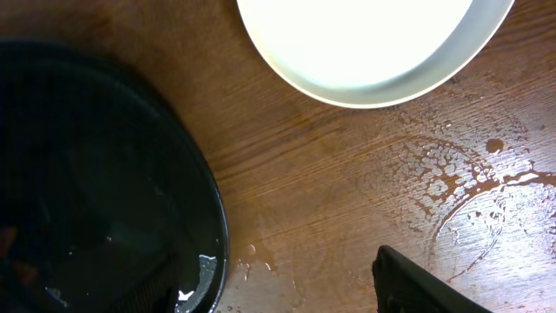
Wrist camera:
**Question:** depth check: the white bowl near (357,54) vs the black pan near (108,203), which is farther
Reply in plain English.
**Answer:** Between the white bowl near (357,54) and the black pan near (108,203), the more distant from the lens is the black pan.

